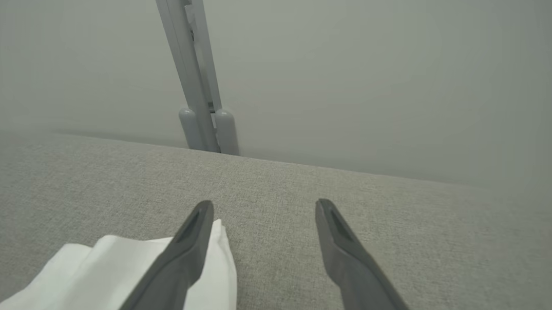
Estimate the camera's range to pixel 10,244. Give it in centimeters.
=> Its depth is about 17 cm.
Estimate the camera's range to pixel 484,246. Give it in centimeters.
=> Estimated at 22 cm.
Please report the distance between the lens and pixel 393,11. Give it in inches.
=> 13 in or so.
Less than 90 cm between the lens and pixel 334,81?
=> yes
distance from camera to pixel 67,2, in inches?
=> Roughly 17 in.
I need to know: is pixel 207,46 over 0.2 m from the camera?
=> yes
